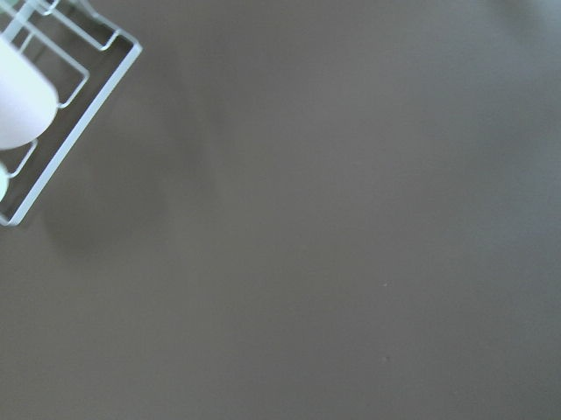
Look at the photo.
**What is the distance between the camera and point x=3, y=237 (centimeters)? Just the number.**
38.8

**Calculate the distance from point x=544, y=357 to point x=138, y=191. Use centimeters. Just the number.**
40.8

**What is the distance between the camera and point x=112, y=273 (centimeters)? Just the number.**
38.4

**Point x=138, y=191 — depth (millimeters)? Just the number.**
396

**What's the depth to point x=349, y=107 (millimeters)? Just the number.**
406

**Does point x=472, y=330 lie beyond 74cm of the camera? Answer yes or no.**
No

